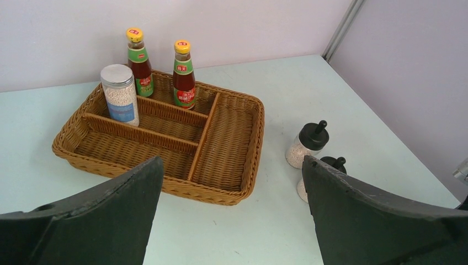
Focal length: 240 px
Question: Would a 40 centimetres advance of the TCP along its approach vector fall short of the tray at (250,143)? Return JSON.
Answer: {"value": false}

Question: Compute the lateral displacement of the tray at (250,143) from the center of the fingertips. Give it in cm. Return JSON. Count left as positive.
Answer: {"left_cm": -4.0}

